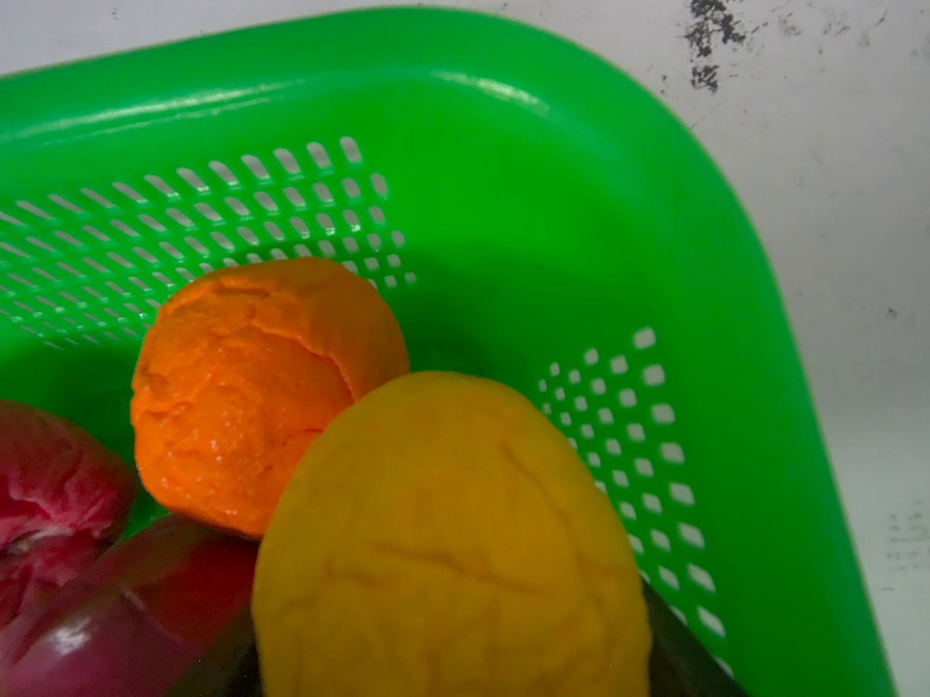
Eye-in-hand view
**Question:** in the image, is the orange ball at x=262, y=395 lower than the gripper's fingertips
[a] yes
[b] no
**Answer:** [b] no

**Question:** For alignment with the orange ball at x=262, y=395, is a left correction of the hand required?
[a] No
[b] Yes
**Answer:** [b] Yes

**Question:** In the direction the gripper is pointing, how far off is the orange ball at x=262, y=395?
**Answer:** 2.0 centimetres.

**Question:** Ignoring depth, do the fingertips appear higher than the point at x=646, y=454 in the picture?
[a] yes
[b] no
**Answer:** [b] no

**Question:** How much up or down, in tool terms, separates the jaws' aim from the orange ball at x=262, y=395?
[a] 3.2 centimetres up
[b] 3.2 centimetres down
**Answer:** [a] 3.2 centimetres up

